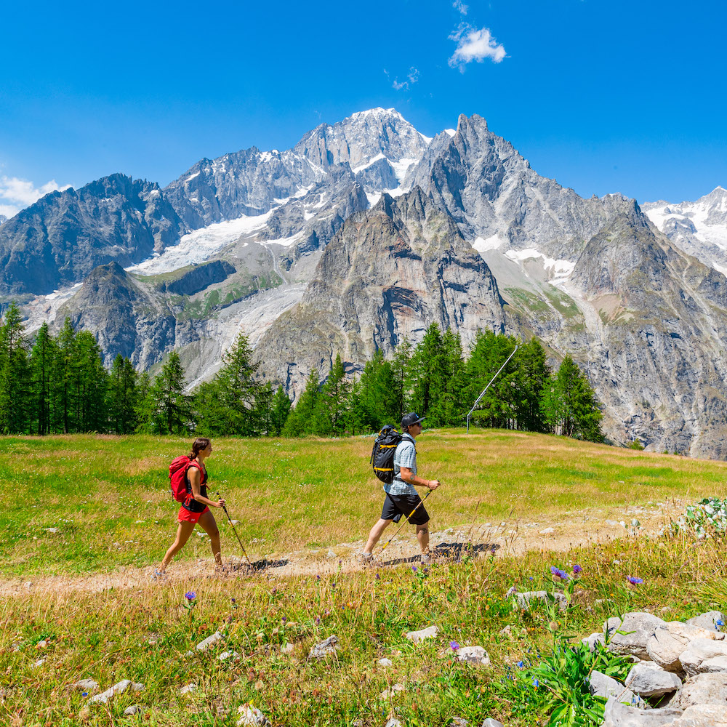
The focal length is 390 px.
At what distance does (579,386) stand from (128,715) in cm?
6063

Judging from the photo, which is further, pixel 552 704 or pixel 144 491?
pixel 144 491

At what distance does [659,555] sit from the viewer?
5.92 metres

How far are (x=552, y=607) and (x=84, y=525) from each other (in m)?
12.5

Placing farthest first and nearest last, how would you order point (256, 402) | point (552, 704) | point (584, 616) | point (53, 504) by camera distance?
point (256, 402) > point (53, 504) > point (584, 616) > point (552, 704)

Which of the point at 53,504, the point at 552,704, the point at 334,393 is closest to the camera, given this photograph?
the point at 552,704

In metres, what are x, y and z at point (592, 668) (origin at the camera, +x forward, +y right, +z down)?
(3.23, 1.87, 2.50)

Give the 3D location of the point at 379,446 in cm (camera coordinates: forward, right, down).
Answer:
(845, 33, 178)

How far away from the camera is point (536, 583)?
18.5ft

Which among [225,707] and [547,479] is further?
[547,479]

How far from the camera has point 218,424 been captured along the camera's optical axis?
4828 cm

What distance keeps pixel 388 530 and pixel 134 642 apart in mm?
8222

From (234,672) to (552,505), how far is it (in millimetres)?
12933

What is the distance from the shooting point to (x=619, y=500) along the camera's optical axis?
1448 centimetres

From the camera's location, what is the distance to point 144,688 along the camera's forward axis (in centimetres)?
383

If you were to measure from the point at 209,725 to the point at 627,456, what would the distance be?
103 ft

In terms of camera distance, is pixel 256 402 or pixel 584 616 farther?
pixel 256 402

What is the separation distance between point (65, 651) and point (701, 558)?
799 centimetres

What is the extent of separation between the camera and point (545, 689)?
10.4ft

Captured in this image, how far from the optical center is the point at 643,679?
2.76m

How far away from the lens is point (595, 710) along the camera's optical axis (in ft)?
9.14

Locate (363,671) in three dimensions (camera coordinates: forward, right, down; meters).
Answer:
(3.85, 0.00, 3.01)

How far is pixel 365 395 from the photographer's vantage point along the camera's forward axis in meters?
56.9
